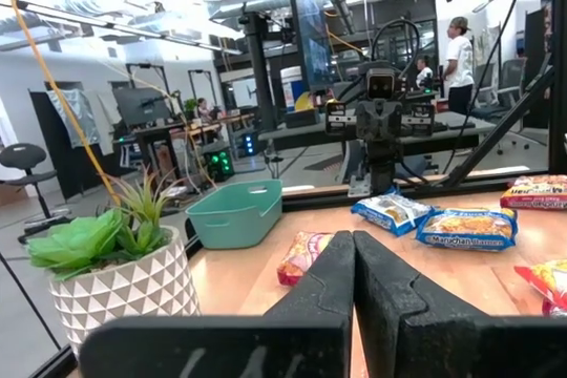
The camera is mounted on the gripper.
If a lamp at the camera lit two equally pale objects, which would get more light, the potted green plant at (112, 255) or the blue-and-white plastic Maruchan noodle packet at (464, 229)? The potted green plant.
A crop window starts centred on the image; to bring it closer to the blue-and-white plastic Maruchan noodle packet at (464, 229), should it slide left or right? Right.
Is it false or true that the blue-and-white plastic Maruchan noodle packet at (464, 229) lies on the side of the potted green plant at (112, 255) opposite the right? False.
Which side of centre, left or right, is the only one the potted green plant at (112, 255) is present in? Left.
